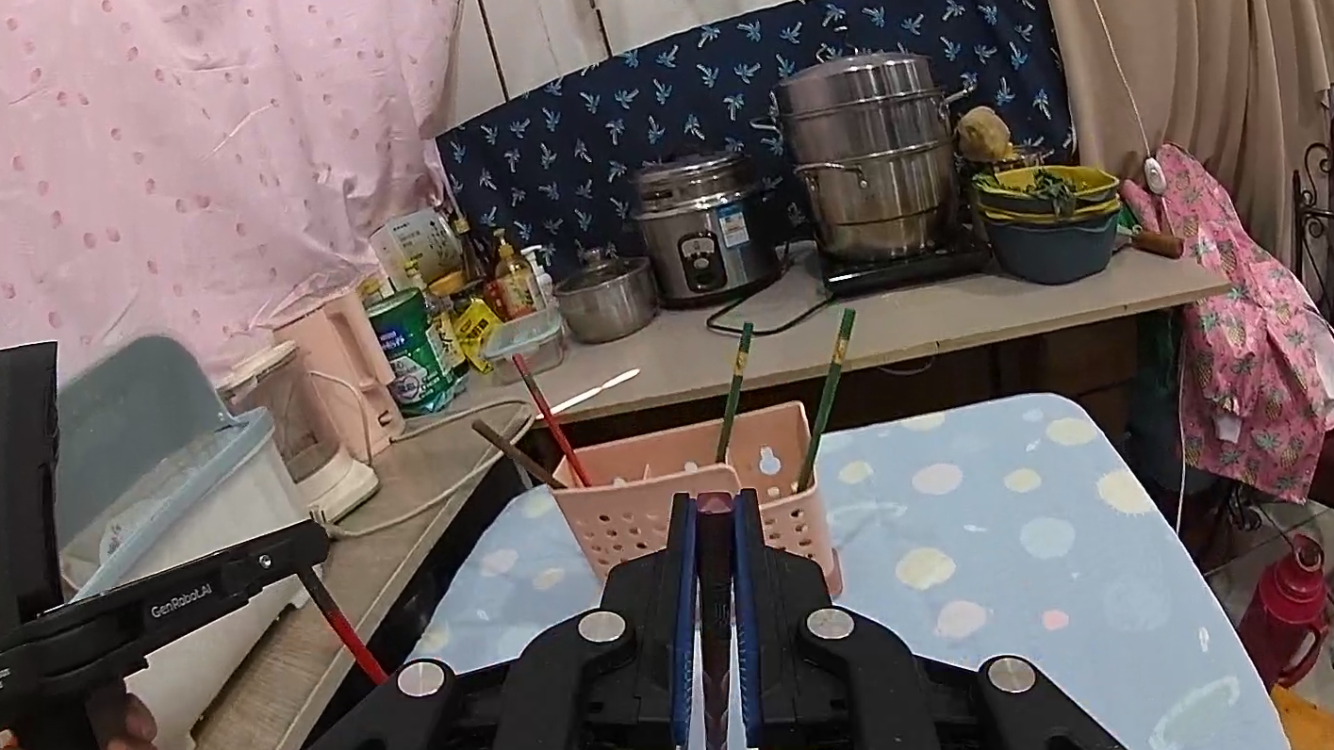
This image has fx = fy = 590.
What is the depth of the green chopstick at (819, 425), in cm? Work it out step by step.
Real size ≈ 13.5 cm
Opposite edges: (802, 491), (851, 307)
Size in pixels = √((851 - 802)² + (491 - 307)²) = 190 px
Distance = focal length × real size / size in pixels = 590 × 13.5 / 190 = 41.9 cm
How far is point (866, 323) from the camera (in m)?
0.82
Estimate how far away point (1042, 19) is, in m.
0.92
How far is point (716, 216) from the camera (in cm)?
99.0
